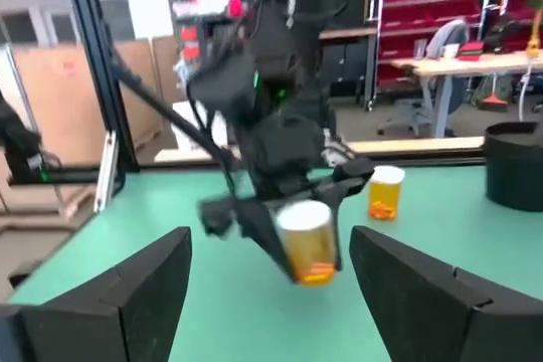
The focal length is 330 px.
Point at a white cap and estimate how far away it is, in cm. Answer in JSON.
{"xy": [305, 216], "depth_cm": 27.6}
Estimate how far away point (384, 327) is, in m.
0.09
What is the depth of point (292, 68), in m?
0.34
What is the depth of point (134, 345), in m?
0.06
